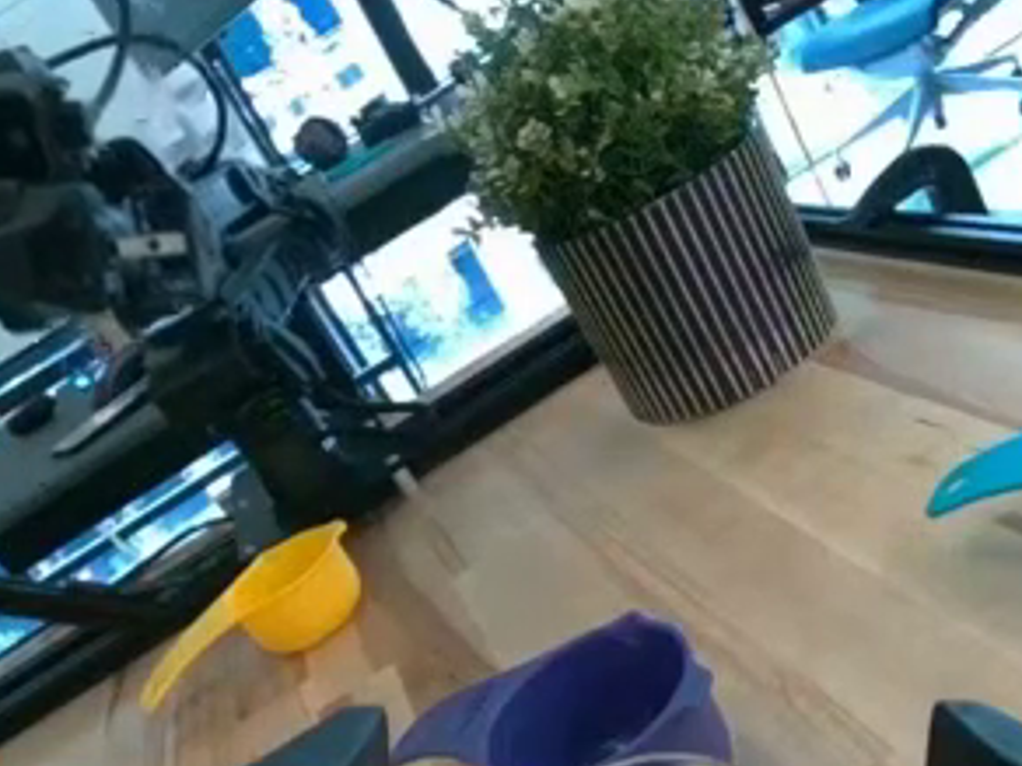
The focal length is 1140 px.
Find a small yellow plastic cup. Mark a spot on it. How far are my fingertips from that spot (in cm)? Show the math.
Where the fingertips would meet: pixel (674, 750), depth ≈ 10.9 cm
Small yellow plastic cup: pixel (288, 599), depth ≈ 59.5 cm
Ahead = object depth − fingertip depth = 59.5 − 10.9 = 48.6 cm
Right of the fingertips ≈ -15.5 cm
Down from the fingertips ≈ 0.4 cm
Straight-line distance = √(ahead² + right² + down²) = √(48.6² + (-15.5)² + 0.4²) = 51.0 cm
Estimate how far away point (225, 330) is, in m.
0.69
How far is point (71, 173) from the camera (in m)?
0.55
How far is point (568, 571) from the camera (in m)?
0.54
